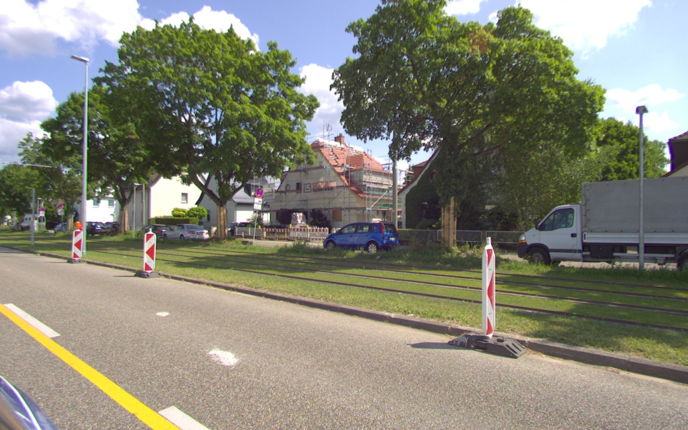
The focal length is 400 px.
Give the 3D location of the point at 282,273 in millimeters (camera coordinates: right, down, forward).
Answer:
(-1865, 1741, 12233)

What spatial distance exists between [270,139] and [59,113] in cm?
2250

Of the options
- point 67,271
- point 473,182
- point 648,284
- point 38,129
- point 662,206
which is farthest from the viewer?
point 38,129

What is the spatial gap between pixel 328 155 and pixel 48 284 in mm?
32453

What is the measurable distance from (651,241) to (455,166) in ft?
22.1

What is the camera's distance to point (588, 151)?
46.6ft

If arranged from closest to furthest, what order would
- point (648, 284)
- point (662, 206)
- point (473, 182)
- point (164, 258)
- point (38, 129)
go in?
point (648, 284) → point (662, 206) → point (164, 258) → point (473, 182) → point (38, 129)

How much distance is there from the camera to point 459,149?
16332 mm

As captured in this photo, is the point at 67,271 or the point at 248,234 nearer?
the point at 67,271

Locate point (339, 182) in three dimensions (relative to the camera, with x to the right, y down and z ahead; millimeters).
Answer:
(-401, -3051, 38254)

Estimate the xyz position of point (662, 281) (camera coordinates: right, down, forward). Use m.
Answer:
(7.94, 1.60, 10.01)

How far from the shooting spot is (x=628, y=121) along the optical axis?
3925 centimetres

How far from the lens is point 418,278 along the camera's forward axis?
11.1 meters

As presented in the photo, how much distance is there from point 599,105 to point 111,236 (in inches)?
1609

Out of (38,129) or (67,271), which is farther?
(38,129)

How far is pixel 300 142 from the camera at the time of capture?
26.6 metres

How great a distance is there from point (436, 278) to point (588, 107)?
7.42 m

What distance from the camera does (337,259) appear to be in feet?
54.3

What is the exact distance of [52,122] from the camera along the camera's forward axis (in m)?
34.3

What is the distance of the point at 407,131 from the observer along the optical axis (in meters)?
18.4

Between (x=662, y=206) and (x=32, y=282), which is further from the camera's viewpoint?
(x=662, y=206)

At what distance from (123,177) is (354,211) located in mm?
20980

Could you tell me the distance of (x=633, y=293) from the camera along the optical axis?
839cm
